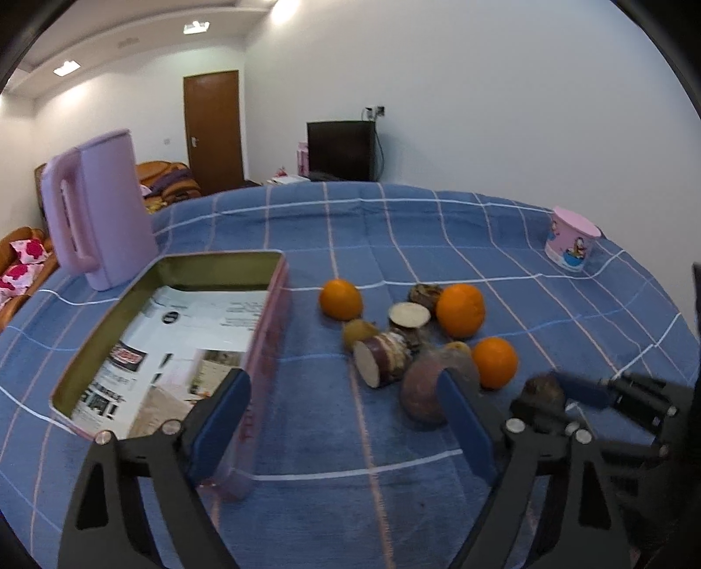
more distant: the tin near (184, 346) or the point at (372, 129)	The point at (372, 129).
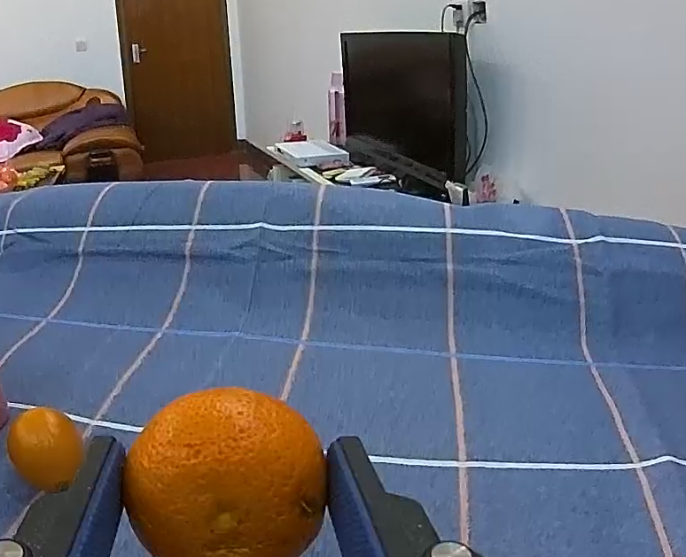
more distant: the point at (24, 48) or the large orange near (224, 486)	The point at (24, 48).
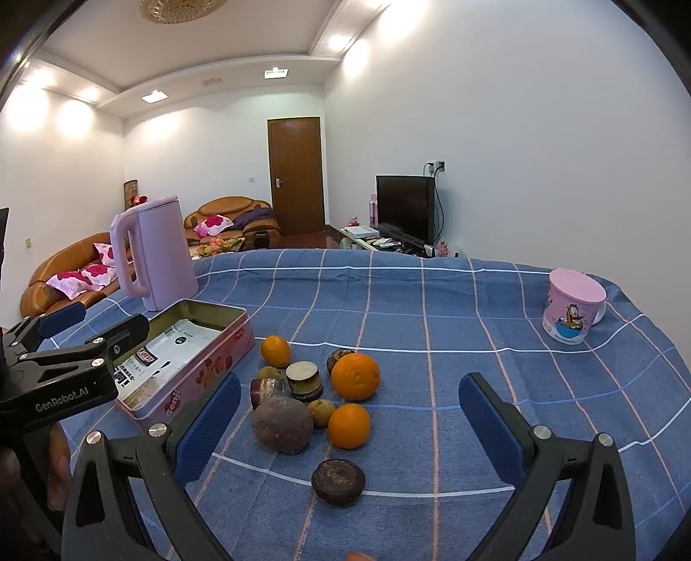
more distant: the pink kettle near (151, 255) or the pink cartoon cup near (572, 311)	The pink kettle.
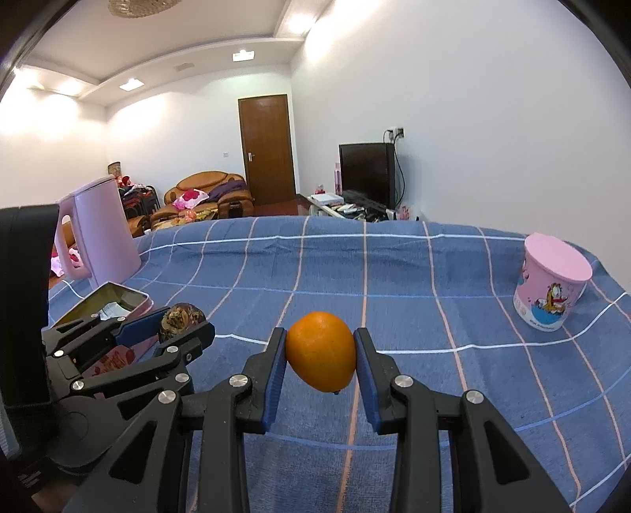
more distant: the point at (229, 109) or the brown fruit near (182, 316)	The point at (229, 109).
